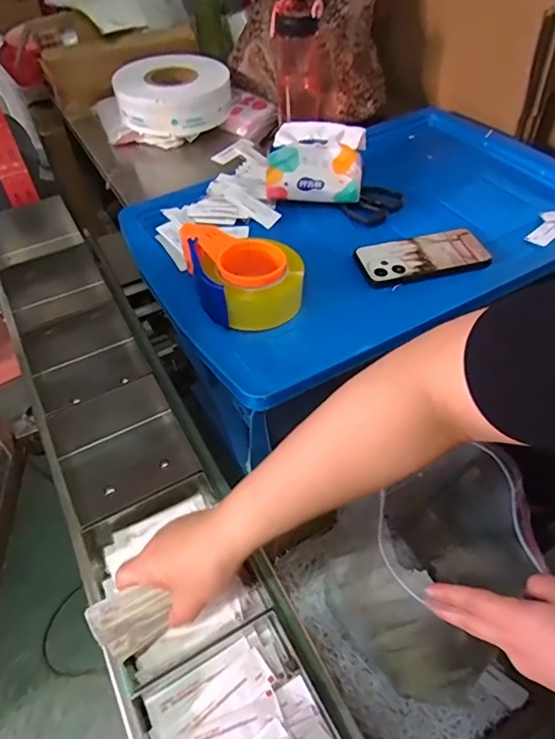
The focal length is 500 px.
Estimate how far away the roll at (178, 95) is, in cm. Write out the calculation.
Opposite edges: (113, 92), (231, 92)
True span parallel to the image plane ≈ 22.0 cm
Span in the image = 231 - 113 = 118 px
Depth = focal length * true span / span in the image = 500 * 22.0 / 118 = 93.2 cm
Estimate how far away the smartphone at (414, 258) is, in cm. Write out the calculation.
Opposite edges: (360, 270), (484, 246)
True span parallel to the image plane ≈ 16.4 cm
Span in the image = sqrt((484 - 360)^2 + (270 - 246)^2) = 126 px
Depth = focal length * true span / span in the image = 500 * 16.4 / 126 = 65.1 cm
